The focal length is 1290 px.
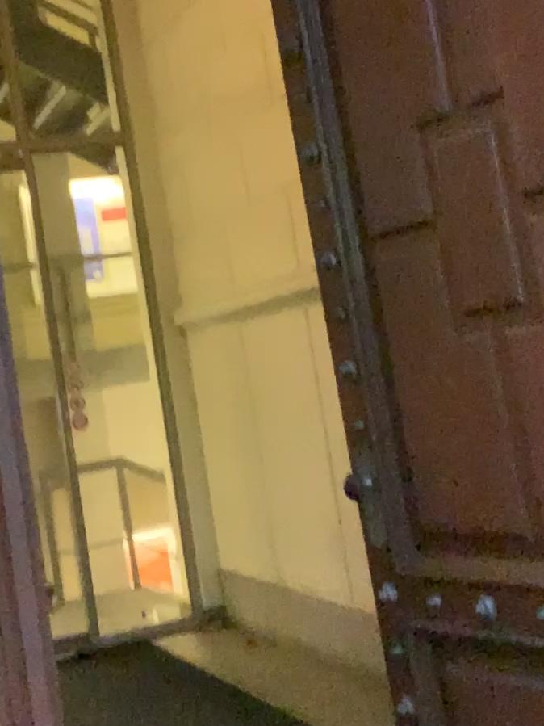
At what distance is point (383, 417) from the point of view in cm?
342

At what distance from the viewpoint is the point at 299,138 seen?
142 inches

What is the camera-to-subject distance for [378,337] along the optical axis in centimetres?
342

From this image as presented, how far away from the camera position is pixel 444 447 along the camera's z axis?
3.27 metres

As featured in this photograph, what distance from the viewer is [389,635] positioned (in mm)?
3546

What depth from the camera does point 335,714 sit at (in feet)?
16.1

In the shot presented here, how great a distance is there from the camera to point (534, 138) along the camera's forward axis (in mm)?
2847

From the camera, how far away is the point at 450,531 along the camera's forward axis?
3312 millimetres
